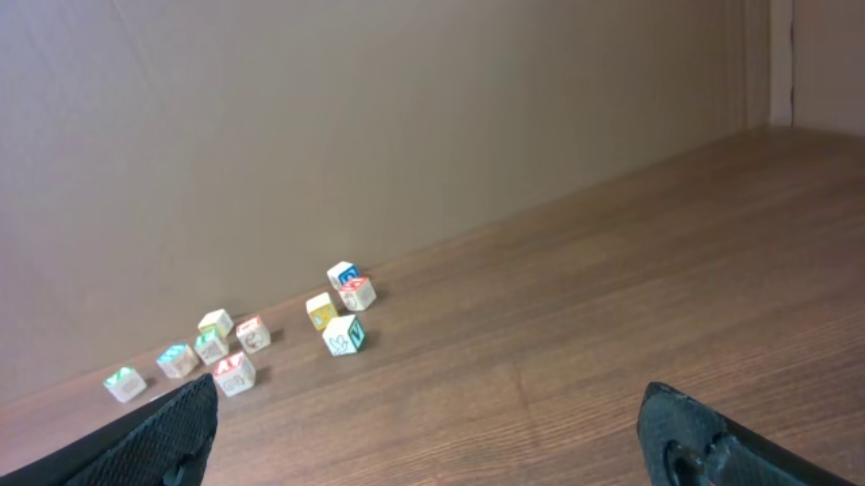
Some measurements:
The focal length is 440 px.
[INFO] the red-faced cube located at [356, 290] forward distance from tips along the gripper's axis: 38.6 cm.
[INFO] lateral correction for the red-faced cube located at [356, 290]: 9.0 cm left.
